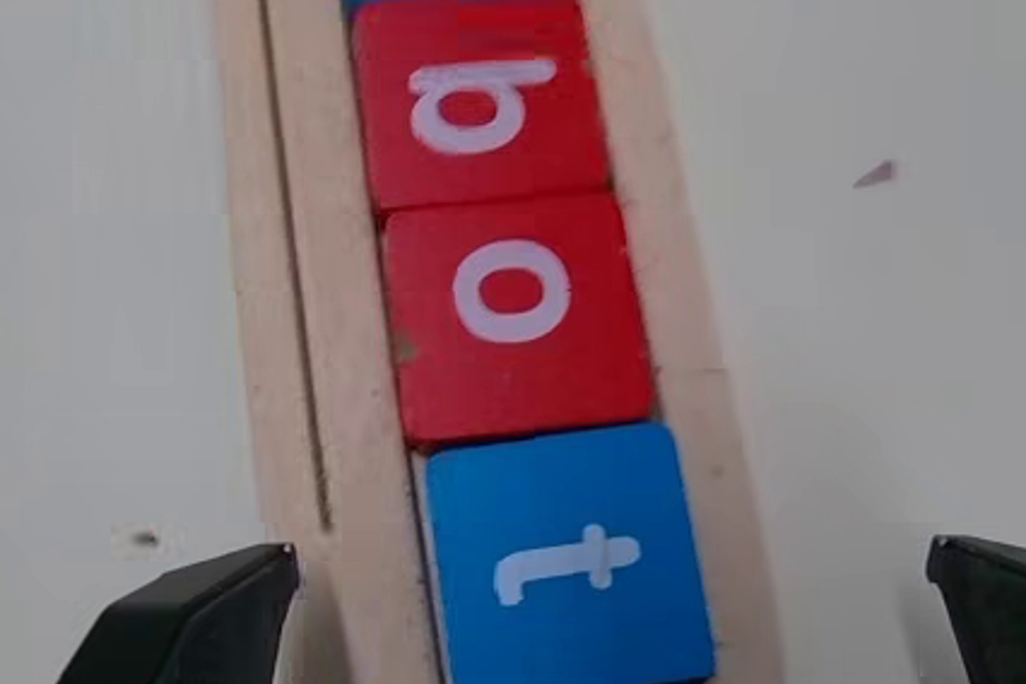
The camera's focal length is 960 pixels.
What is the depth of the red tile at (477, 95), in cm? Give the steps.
Actual size: about 3.1 cm
Edge pixels: (363, 108), (593, 82)
Size in the image = sqrt((593 - 363)^2 + (108 - 82)^2) = 231 px
Depth = focal length * actual size / size in the image = 960 * 3.1 / 231 = 12.9 cm
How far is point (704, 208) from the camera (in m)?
0.135
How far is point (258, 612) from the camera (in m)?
0.090
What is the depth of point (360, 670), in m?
0.114
